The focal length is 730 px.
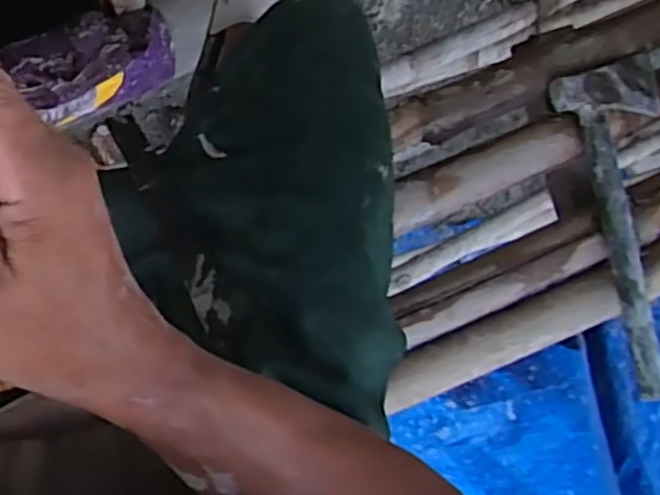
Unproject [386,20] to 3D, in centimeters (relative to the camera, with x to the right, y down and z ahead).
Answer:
(15.9, -67.5, 218.9)

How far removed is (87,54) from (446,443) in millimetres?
1252

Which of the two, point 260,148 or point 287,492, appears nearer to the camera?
point 287,492

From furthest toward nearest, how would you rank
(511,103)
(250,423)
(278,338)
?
1. (511,103)
2. (278,338)
3. (250,423)

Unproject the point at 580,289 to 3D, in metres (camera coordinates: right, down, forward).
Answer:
(0.206, 0.034, 0.660)

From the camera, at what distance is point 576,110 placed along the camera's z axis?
2.089 ft

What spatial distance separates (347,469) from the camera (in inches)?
12.48

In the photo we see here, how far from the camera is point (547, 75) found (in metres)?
0.633

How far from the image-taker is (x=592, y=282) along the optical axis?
656 millimetres

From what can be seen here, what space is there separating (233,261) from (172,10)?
0.951 metres

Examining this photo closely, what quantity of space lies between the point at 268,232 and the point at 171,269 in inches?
2.83

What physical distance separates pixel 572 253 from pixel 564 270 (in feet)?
0.052

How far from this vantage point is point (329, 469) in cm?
30.9

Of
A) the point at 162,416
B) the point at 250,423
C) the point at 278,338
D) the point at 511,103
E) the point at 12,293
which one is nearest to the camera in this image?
the point at 12,293

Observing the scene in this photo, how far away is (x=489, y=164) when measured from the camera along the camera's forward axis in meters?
0.631

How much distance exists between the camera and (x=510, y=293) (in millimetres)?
637

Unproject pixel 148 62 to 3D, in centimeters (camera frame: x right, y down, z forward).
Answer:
(-32.3, -32.8, 124.8)

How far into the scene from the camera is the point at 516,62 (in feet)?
2.146

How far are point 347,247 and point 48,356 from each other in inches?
11.45

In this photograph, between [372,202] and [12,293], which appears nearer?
[12,293]

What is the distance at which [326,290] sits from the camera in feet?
1.587

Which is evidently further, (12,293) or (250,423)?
(250,423)

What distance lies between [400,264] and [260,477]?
2.866 ft
